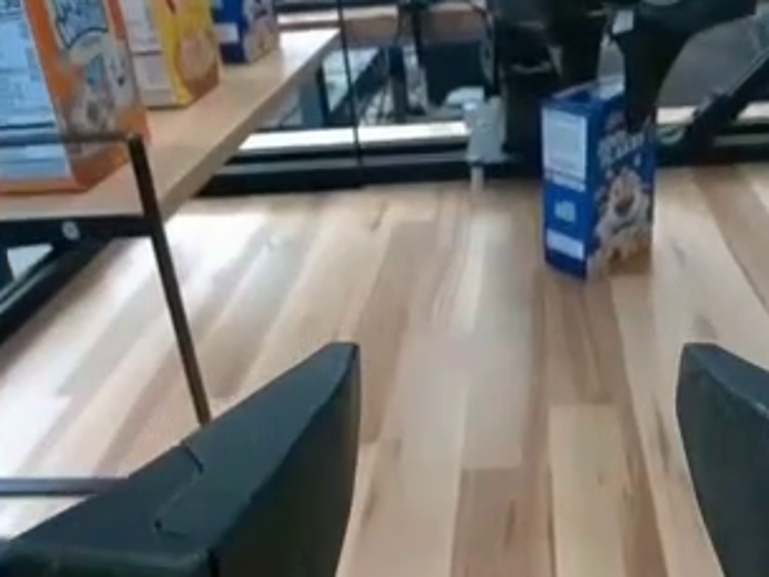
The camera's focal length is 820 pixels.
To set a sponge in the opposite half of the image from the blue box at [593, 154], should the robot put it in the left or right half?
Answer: left
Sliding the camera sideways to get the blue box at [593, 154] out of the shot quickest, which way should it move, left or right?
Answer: left
